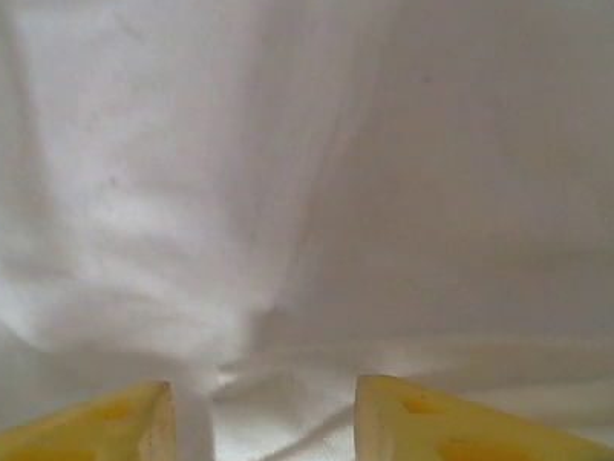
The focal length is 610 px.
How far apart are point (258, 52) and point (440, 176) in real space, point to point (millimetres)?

53 millimeters

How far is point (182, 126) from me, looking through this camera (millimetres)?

153 millimeters

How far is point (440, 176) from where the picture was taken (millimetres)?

133 millimeters

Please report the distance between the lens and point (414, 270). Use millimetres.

135 millimeters

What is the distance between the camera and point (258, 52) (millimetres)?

147 millimeters

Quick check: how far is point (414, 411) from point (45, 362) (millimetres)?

124 millimeters

